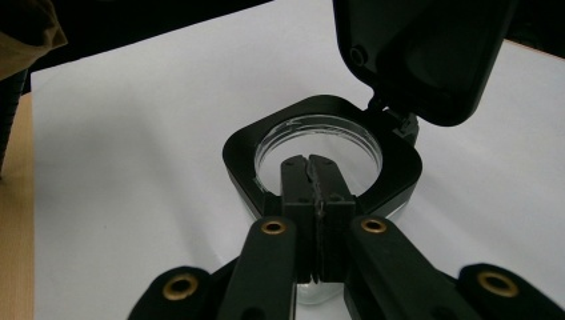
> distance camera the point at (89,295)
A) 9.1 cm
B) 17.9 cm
B) 17.9 cm
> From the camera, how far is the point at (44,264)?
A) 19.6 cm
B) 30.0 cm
A) 19.6 cm
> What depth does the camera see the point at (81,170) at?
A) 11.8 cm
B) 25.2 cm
B) 25.2 cm
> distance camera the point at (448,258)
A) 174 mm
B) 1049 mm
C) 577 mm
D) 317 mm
A) 174 mm
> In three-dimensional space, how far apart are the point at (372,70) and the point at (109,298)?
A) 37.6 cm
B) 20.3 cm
B) 20.3 cm
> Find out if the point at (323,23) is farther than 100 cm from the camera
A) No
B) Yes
A) No
